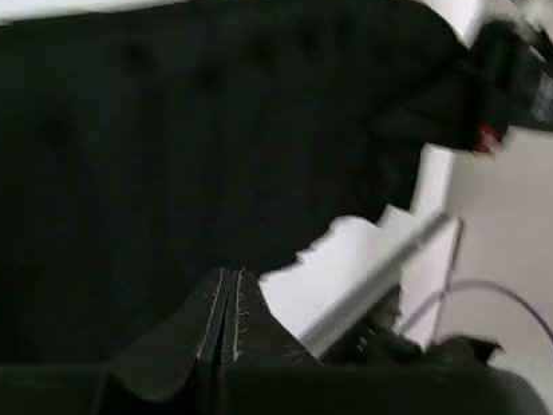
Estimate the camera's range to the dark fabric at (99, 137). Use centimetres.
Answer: Approximately 21.1 centimetres
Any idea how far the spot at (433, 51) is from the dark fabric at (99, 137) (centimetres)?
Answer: Approximately 30.3 centimetres
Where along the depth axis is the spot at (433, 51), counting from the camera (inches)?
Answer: Approximately 16.7 inches
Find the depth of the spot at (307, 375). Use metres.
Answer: Approximately 0.034 metres
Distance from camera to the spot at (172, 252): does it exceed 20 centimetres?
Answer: Yes
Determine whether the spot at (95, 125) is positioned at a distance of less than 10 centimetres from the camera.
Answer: No
